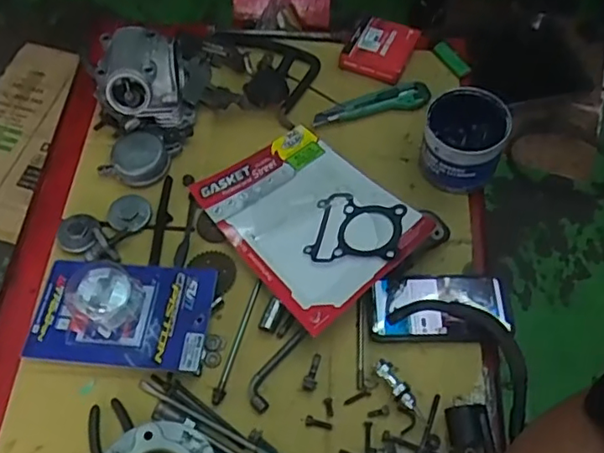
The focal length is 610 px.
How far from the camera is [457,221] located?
79.1cm

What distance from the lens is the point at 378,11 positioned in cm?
200.5

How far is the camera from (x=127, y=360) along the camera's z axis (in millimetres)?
675

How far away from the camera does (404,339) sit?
69.1 cm

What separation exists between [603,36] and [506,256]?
0.816 m

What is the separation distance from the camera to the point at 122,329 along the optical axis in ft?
2.238

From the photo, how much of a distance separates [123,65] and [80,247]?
249 millimetres

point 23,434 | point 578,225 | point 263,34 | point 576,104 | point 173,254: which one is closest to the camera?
point 23,434

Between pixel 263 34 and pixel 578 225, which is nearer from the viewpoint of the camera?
pixel 263 34

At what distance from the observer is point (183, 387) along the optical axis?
0.673 metres

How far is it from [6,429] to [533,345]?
44.37 inches

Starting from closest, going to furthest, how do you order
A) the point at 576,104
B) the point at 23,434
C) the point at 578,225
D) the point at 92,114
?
the point at 23,434 < the point at 92,114 < the point at 578,225 < the point at 576,104

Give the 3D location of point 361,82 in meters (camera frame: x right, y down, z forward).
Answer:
(0.089, -0.212, 0.894)

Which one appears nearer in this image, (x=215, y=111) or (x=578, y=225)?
(x=215, y=111)

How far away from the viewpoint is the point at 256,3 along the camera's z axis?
942mm

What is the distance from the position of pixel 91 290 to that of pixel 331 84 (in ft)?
1.466

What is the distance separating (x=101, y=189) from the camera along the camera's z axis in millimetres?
797

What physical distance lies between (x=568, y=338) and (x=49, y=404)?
115.7 cm

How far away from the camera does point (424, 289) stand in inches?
27.69

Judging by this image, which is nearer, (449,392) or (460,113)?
(449,392)

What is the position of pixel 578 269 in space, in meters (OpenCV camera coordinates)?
(0.682, 0.107, 1.494)

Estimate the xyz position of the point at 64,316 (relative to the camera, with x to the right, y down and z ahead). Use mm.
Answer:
(-275, 104, 699)

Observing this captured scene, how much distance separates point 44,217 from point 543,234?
1.203 metres
